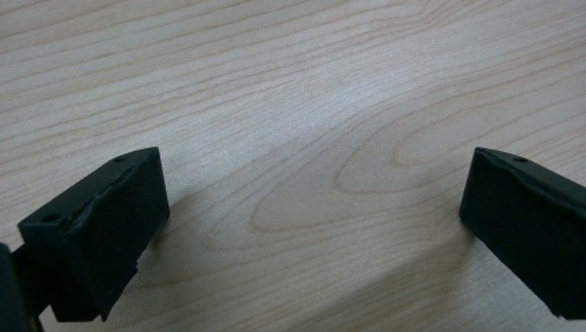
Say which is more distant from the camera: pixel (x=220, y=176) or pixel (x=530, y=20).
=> pixel (x=530, y=20)
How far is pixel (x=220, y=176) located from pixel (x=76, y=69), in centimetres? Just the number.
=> 7.6
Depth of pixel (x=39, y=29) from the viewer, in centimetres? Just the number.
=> 12.7
